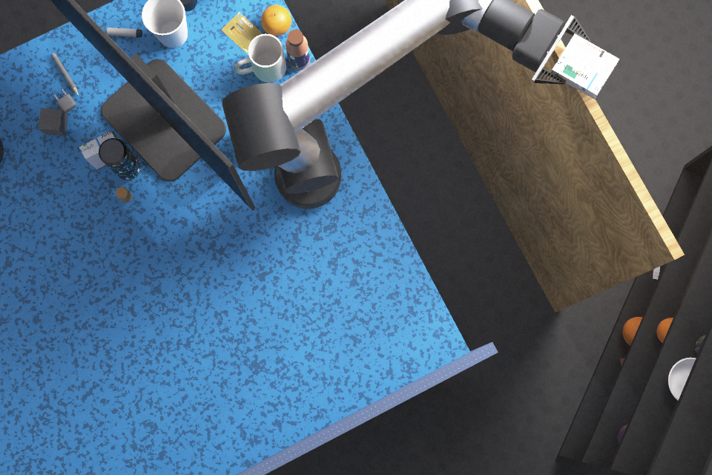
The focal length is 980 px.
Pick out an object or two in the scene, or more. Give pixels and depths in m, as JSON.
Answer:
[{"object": "pen", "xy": [64, 73], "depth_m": 1.998}, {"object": "cup", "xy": [166, 21], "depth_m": 2.019}]

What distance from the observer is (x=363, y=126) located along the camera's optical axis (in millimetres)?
2792

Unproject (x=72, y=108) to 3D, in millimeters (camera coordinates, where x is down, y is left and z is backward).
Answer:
(-261, 576, -1992)

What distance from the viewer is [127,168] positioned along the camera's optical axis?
1.896m

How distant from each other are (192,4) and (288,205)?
46.3cm

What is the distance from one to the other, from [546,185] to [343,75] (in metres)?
0.771

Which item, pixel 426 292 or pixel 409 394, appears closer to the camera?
pixel 409 394

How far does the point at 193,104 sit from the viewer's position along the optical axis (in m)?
1.988

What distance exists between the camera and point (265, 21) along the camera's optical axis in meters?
1.974

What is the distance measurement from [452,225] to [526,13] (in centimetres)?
111.8

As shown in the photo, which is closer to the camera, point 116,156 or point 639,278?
point 116,156

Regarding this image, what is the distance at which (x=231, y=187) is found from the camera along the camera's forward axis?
1817 mm

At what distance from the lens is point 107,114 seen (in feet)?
6.510

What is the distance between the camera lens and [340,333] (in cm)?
192.2

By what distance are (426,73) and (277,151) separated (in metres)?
1.349

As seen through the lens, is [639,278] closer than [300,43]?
No

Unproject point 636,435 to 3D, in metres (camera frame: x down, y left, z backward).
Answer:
(0.424, -0.603, -2.104)

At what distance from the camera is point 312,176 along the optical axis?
5.753ft
